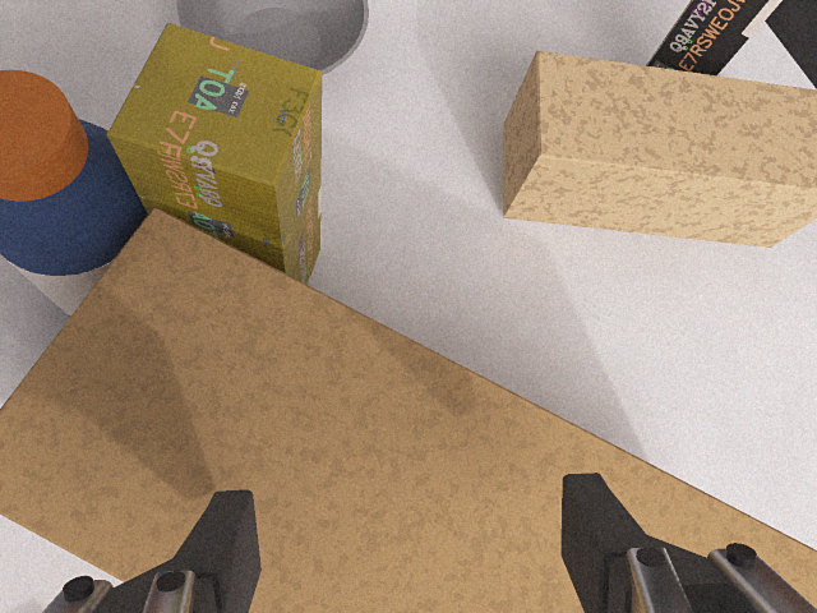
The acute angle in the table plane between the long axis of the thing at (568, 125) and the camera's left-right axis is 3°.
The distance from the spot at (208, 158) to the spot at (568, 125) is 147 millimeters.
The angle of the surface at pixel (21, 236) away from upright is 27°.
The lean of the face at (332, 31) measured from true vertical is 45°.
